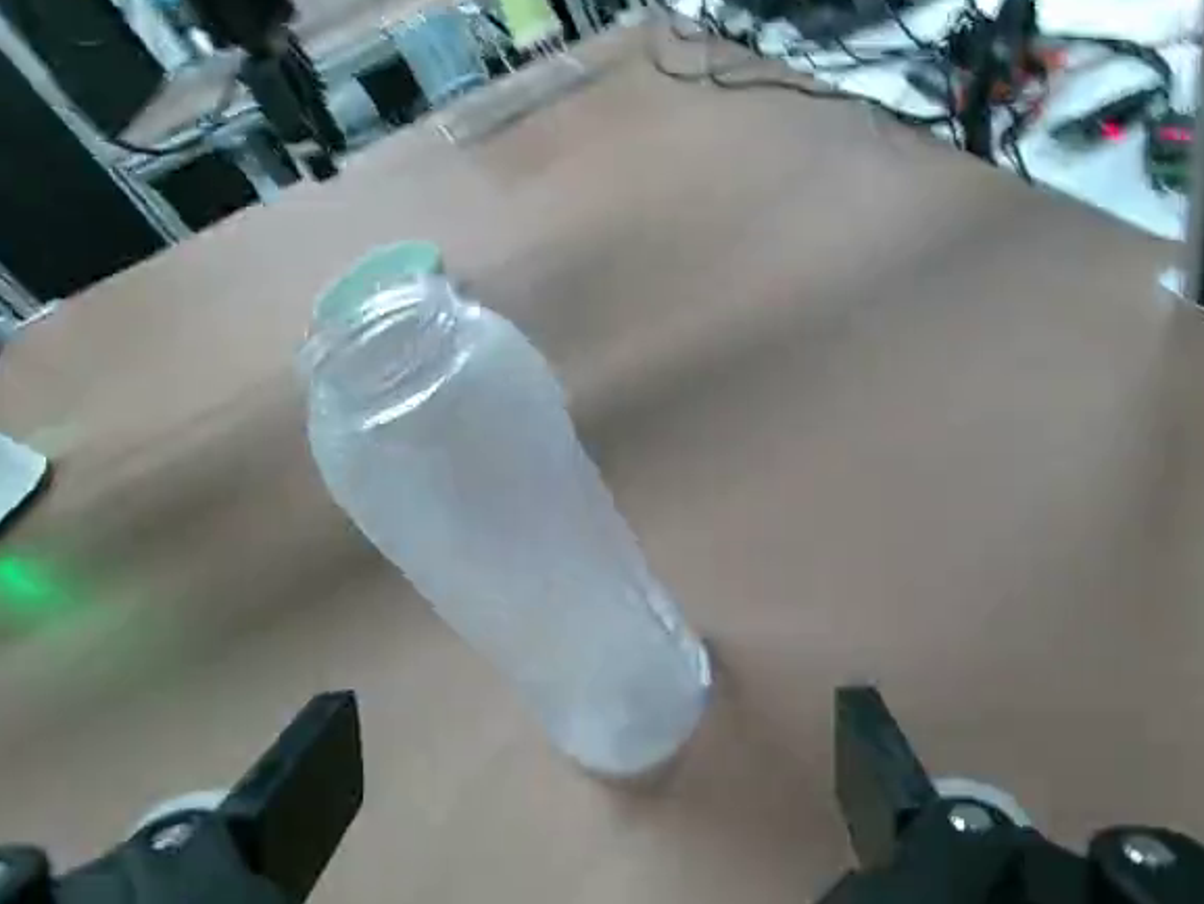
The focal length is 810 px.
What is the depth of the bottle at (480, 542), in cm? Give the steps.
Real size ≈ 7.9 cm
Endpoints: (422, 594), (584, 450)
Size in pixels = √((584 - 422)² + (594 - 450)²) = 217 px
Distance from the camera = focal length · real size / size in pixels = 810 · 7.9 / 217 = 29.5 cm
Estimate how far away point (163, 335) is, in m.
1.04
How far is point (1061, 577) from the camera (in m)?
0.37
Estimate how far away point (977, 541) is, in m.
0.40
